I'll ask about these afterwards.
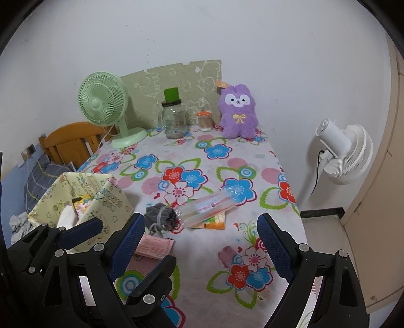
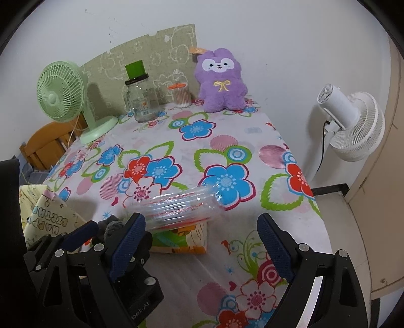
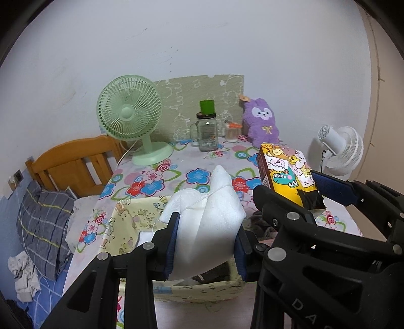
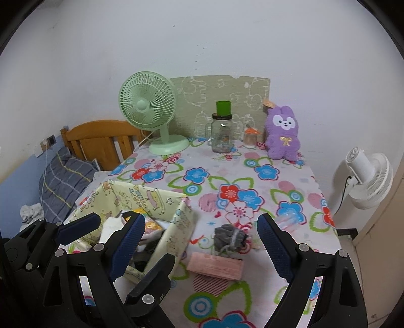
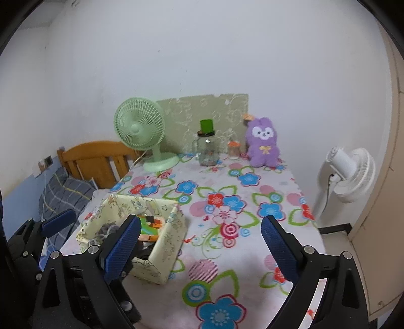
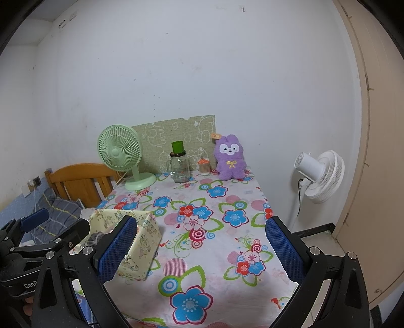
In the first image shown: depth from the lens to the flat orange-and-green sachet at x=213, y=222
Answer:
roughly 24.6 centimeters
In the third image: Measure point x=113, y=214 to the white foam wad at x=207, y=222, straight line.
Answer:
roughly 20.2 centimeters
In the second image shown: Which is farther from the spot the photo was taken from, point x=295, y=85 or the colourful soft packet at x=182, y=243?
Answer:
point x=295, y=85
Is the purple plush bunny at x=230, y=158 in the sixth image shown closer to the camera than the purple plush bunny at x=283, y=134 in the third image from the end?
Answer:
no
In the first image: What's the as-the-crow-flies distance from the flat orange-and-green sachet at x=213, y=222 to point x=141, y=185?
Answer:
roughly 21.4 centimeters
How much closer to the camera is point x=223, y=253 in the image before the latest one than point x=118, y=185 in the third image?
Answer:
15.4 centimeters
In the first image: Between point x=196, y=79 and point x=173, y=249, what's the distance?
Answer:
roughly 59.3 centimeters
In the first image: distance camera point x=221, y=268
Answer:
roughly 19.9 centimeters
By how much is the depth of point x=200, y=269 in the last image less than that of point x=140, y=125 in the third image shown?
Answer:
11.9 centimeters
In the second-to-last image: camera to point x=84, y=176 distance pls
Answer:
roughly 100.7 centimeters
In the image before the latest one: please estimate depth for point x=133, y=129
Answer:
roughly 51.3 centimeters
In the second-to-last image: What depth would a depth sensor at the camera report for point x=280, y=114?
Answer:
roughly 60.8 centimeters
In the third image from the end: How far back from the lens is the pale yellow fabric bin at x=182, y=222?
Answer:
roughly 23.0 centimeters
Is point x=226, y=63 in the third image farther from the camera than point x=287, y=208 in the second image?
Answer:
yes
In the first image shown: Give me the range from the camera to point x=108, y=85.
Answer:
roughly 38.3 centimeters
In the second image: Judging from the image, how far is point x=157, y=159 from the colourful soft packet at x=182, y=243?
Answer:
roughly 18.4 centimeters
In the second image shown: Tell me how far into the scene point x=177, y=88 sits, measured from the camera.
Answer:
roughly 39.0 centimeters
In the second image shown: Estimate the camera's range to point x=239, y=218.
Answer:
roughly 17.7 centimeters
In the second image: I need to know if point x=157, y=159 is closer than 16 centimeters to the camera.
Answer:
no
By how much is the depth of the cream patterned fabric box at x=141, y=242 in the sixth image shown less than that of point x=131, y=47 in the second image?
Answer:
7.0 centimeters
